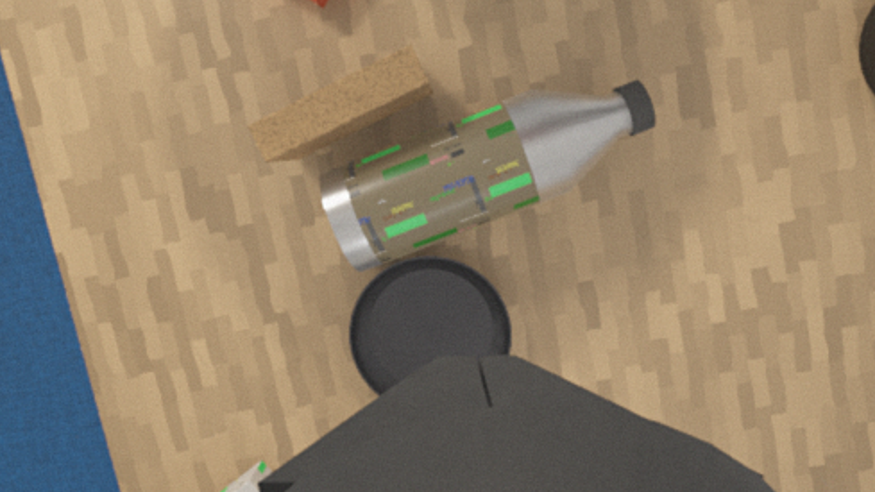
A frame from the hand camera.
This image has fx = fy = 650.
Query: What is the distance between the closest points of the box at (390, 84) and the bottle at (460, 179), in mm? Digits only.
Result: 16
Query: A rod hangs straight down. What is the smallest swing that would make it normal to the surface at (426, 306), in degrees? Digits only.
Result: 0
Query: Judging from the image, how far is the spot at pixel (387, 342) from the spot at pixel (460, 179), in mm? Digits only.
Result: 137
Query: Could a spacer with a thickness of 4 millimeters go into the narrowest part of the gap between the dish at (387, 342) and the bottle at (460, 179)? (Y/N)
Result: Y
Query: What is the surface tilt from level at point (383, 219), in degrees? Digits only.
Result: 10
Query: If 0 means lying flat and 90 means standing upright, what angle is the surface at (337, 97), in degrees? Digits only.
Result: 0
